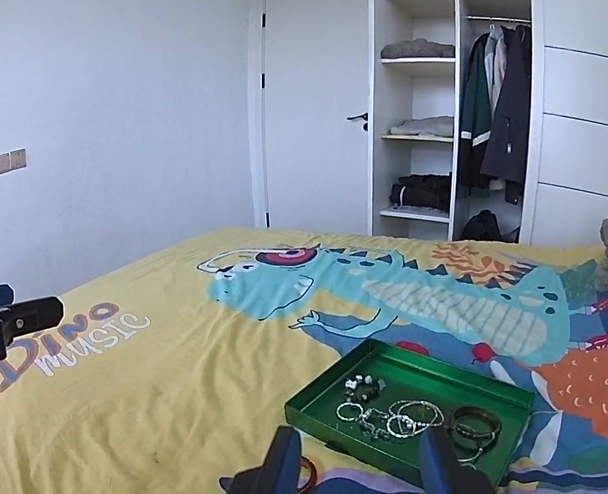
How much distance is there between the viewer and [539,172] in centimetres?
143.6

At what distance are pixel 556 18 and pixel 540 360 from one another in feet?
4.756

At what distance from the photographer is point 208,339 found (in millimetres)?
766

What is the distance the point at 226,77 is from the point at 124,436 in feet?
8.229

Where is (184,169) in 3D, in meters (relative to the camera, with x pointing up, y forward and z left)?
(0.497, 2.391, 0.739)

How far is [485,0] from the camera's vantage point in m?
1.482

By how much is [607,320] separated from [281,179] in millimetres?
2398

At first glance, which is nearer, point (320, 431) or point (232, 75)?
point (320, 431)

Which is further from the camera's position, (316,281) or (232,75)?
(232,75)

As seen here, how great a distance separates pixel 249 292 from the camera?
3.210 feet

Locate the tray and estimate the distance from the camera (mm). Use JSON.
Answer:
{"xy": [432, 376], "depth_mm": 594}

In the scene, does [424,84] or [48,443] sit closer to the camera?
[48,443]

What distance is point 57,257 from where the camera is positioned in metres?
1.721

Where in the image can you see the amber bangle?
[312, 476]

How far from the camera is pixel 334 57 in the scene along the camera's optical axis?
2374mm

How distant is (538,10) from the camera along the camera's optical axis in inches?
48.97

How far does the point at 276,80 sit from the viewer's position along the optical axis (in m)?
2.639

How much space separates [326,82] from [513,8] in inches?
49.60

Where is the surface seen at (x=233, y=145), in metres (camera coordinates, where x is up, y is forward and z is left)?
(0.713, 2.723, 0.496)
